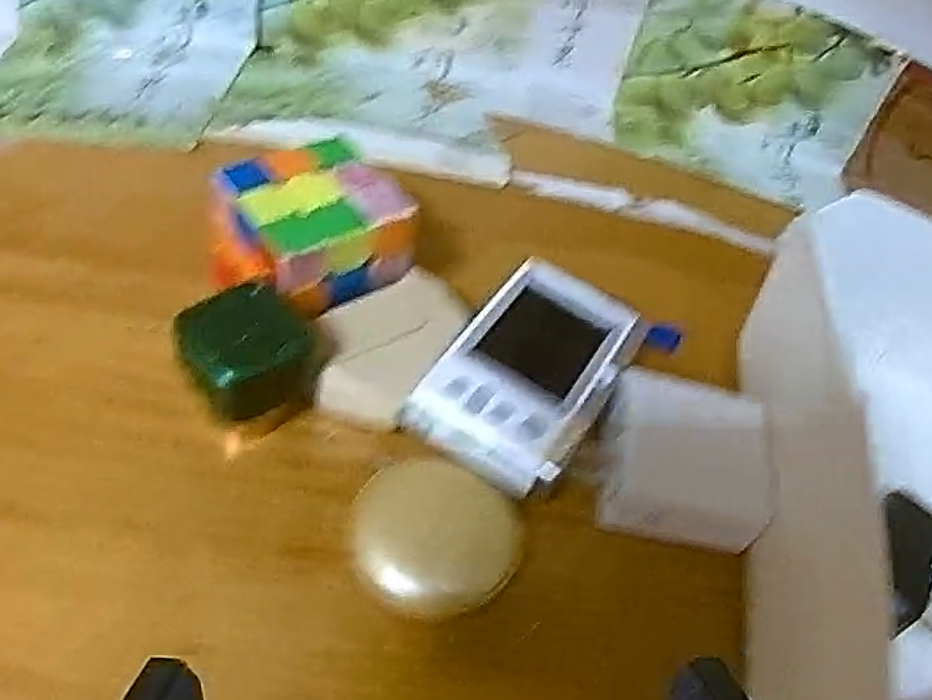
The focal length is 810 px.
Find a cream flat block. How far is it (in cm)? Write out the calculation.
Location: (378, 353)
Opposite edges: (330, 313), (424, 375)
Size in the image = √((424 - 330)² + (375 - 313)²) = 113 px
Actual size ≈ 4.0 cm
Distance = focal length · actual size / size in the image = 810 · 4.0 / 113 = 28.7 cm
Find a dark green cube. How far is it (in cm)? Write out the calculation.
Location: (243, 353)
Opposite edges: (194, 381), (309, 323)
Size in the image = √((309 - 194)² + (381 - 323)²) = 129 px
Actual size ≈ 4.0 cm
Distance = focal length · actual size / size in the image = 810 · 4.0 / 129 = 25.1 cm
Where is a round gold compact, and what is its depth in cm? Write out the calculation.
Location: (436, 539)
Opposite edges: (362, 489), (501, 590)
Size in the image = √((501 - 362)² + (590 - 489)²) = 172 px
Actual size ≈ 5.3 cm
Distance = focal length · actual size / size in the image = 810 · 5.3 / 172 = 25.0 cm
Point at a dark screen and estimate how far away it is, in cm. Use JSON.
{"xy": [524, 364], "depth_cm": 27.7}
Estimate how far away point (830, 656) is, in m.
0.20
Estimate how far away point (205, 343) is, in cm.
24.0
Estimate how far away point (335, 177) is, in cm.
27.3
